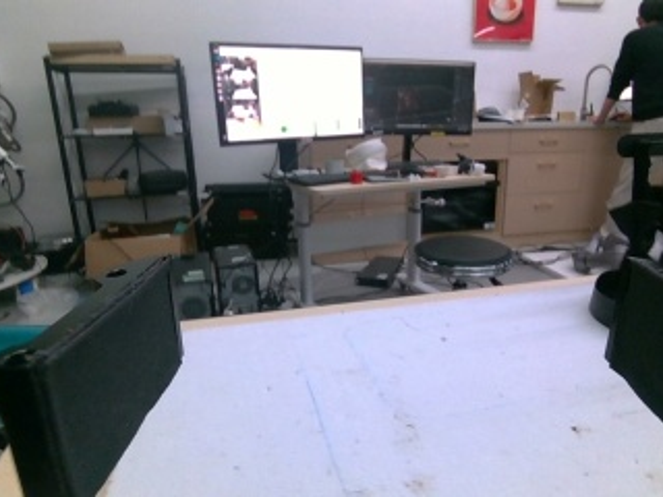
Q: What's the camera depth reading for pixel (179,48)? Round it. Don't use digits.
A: Nine feet.
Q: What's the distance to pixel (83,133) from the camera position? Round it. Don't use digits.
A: Nine feet.
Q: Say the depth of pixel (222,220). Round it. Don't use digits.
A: Nine feet.
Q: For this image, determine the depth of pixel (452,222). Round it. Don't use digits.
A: Ten feet.
